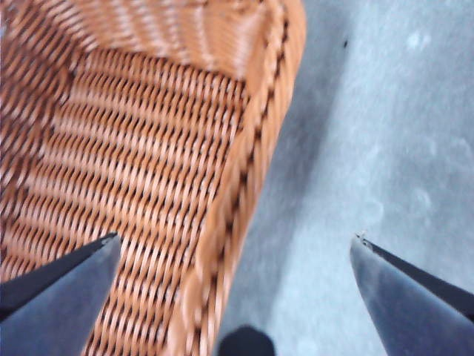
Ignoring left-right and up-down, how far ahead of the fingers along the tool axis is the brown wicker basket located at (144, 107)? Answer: Looks like 10.5 cm.
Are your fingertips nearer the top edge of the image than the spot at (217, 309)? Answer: Yes.
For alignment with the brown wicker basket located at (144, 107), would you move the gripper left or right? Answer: I'd say left.
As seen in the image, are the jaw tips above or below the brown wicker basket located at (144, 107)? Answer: The jaw tips appear below the brown wicker basket located at (144, 107) in the image.
